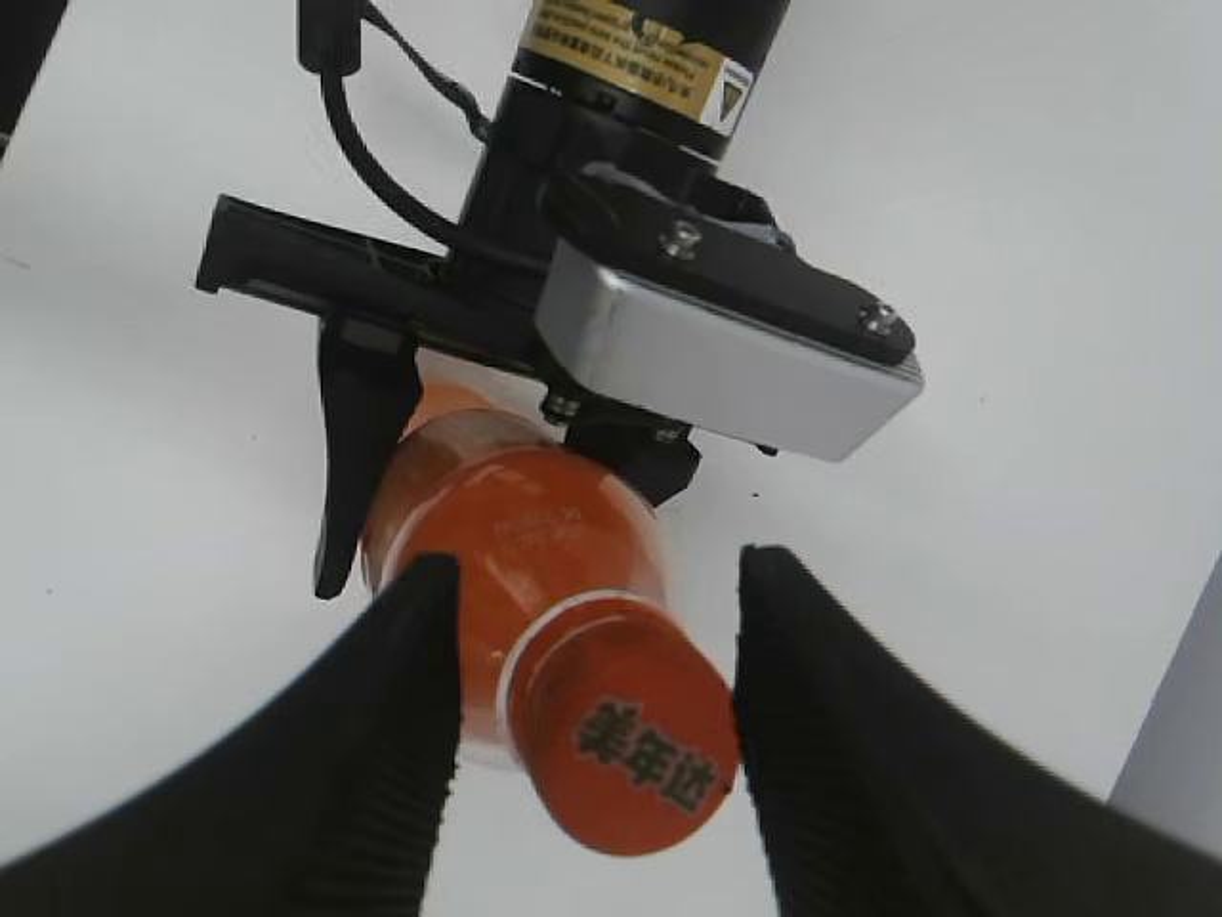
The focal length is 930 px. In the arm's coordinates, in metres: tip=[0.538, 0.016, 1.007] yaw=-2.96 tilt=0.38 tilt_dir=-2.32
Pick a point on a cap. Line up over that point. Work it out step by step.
Cap: pixel (642, 755)
Spot straight below the gripper: (578, 587)
Gap right in the image ≈ 0.004 m
Gap up in the image ≈ -0.017 m
Image right, in the arm's axes = (cos(yaw), sin(yaw)) = (cos(-2.96), sin(-2.96)) = (-0.984, -0.181)
Image up, in the arm's axes = (-sin(yaw), cos(yaw)) = (0.181, -0.984)
Move = gap right × image right + gap up × image up = 0.004 × (-0.984, -0.181) + (-0.017) × (0.181, -0.984) = (-0.007, 0.016) m
Goal = tip + move = (0.538, 0.016) + (-0.007, 0.016) = (0.531, 0.032) m
Distance to move = √((-0.007)² + 0.016²) = 0.017 m
Already lined up (within 0.02 m)? 0.017 < 0.02, so yes
